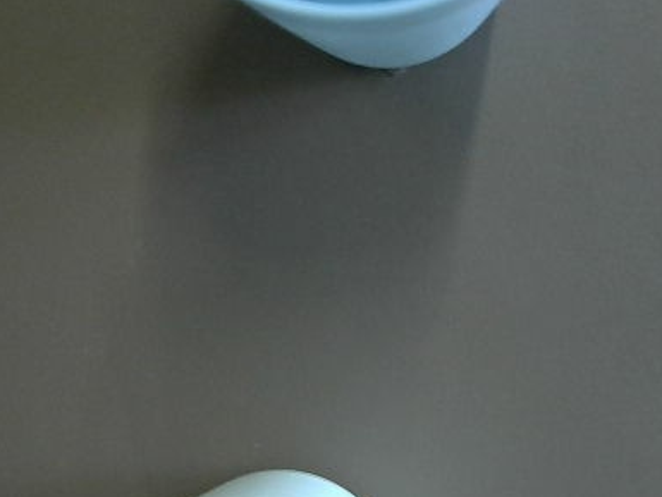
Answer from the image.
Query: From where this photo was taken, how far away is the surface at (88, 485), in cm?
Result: about 20.4 centimeters
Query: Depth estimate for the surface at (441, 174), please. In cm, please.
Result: about 19.2 centimeters
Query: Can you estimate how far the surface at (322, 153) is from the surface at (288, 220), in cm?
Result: about 1.8 centimeters
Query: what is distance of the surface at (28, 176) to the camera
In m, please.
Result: about 0.206 meters
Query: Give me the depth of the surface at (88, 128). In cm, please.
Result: about 20.4 centimeters
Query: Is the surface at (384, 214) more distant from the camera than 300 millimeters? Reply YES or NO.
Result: NO
